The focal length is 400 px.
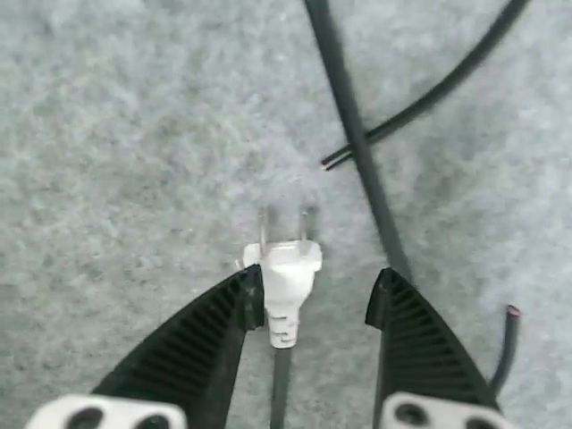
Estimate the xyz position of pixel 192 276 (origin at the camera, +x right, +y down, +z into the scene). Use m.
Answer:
(-0.034, 0.021, 0.134)

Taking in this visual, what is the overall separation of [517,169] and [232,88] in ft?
0.31

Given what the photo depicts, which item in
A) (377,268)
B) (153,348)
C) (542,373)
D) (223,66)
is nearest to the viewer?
(153,348)

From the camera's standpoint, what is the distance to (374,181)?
0.415 feet

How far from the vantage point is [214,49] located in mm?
107

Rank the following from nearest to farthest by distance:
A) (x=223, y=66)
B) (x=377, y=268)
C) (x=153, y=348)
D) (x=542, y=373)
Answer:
(x=153, y=348)
(x=223, y=66)
(x=377, y=268)
(x=542, y=373)

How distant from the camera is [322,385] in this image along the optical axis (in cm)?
16.2

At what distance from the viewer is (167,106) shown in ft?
0.36

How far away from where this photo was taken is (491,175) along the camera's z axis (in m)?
0.13

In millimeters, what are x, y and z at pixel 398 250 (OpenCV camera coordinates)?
(36, 12, 138)

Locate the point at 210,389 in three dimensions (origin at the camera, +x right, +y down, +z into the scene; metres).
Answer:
(-0.018, 0.037, 0.085)

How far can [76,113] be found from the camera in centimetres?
10.9

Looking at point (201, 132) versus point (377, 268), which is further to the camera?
point (377, 268)

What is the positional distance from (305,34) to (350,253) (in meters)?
0.07

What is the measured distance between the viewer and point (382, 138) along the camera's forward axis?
0.400 feet

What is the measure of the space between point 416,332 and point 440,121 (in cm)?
6.4

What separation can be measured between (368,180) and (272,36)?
0.05 m

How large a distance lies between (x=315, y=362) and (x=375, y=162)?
8.2cm

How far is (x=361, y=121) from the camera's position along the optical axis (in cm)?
12.0

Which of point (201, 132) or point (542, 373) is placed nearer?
point (201, 132)

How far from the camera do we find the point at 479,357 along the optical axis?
0.550 ft

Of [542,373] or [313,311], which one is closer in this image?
[313,311]
